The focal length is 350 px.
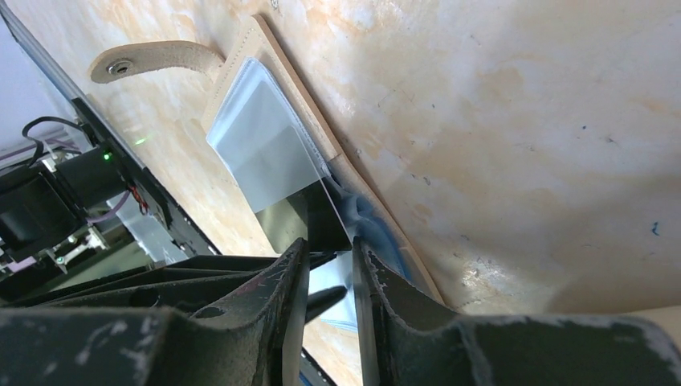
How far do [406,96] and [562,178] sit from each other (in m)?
0.04

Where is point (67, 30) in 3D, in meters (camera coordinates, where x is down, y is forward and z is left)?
(-0.151, 0.314, 0.251)

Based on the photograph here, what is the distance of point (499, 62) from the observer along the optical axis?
76mm

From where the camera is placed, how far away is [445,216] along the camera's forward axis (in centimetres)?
11.3

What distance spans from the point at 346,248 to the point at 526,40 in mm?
106

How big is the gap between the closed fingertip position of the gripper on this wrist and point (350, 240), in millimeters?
8

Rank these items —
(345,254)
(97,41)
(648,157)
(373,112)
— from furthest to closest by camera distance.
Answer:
(97,41)
(345,254)
(373,112)
(648,157)

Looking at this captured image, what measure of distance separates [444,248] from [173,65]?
0.14 metres

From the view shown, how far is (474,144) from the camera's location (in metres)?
0.09

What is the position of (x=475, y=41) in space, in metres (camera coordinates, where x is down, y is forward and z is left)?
(-0.035, 0.078, -0.030)

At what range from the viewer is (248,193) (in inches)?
7.89

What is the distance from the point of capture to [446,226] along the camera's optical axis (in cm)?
11.5

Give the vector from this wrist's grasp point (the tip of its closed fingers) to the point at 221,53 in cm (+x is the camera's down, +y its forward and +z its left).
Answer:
(-8.4, 0.5, 4.9)

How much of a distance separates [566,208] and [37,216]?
18.20 inches

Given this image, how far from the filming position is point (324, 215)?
15.1 cm

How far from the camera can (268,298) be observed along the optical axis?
0.266 ft

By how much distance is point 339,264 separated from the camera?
0.542 feet

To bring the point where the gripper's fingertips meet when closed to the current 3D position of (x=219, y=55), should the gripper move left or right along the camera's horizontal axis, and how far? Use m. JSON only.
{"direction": "left", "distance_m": 0.051}

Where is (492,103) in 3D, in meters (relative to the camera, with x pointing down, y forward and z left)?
(-0.022, 0.082, -0.036)

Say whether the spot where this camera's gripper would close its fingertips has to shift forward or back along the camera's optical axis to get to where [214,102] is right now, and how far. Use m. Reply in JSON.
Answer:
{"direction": "forward", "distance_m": 0.028}

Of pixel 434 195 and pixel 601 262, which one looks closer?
pixel 601 262

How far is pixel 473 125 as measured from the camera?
0.292 ft

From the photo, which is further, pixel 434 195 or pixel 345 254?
pixel 345 254

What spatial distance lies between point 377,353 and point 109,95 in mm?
371

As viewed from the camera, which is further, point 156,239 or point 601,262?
point 156,239

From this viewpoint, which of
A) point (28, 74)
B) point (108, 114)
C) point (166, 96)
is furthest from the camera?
point (28, 74)

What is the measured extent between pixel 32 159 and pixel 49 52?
5.79 inches
